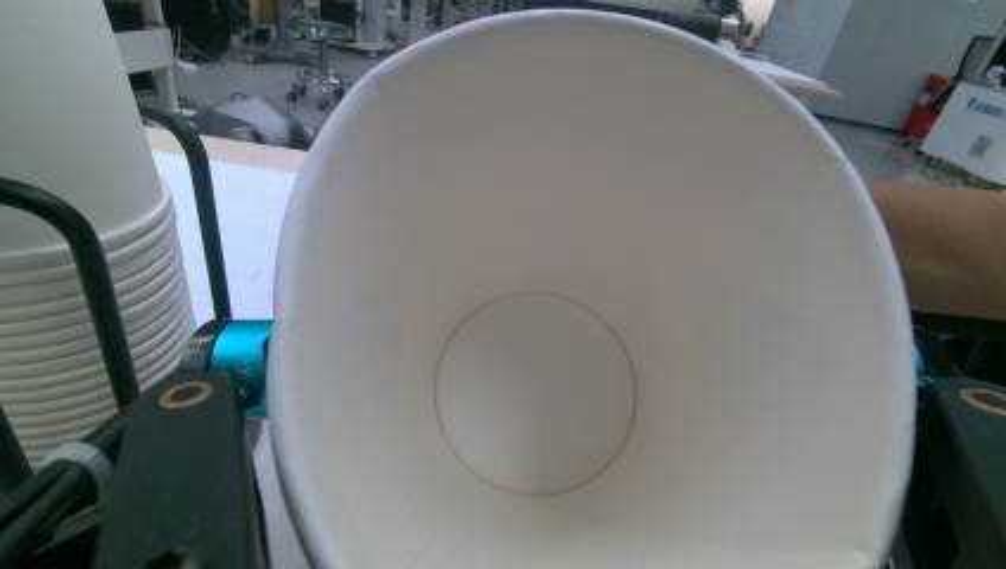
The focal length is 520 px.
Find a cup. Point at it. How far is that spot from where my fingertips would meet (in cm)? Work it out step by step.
Where the fingertips would meet: at (547, 318), depth ≈ 11.4 cm
Cup: at (535, 356), depth ≈ 13.3 cm
Forward = object depth − fingertip depth = 13.3 − 11.4 = 1.9 cm
Right of the fingertips ≈ -0.1 cm
Down from the fingertips ≈ 1.1 cm
Straight-line distance = √(forward² + right² + down²) = √(1.9² + (-0.1)² + 1.1²) = 2.2 cm
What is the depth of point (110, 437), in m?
0.062
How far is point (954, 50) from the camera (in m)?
3.982
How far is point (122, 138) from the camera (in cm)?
14.9
